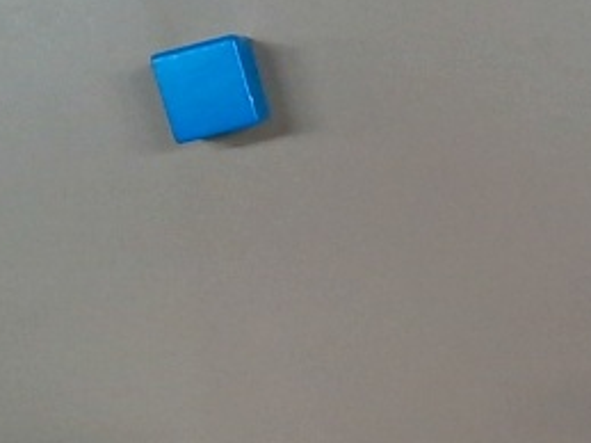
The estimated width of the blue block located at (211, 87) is 2.2 inches.
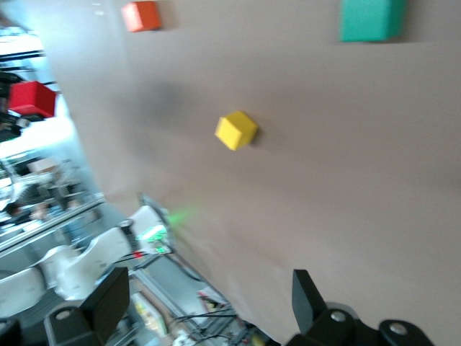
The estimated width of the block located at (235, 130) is 2.8 inches.
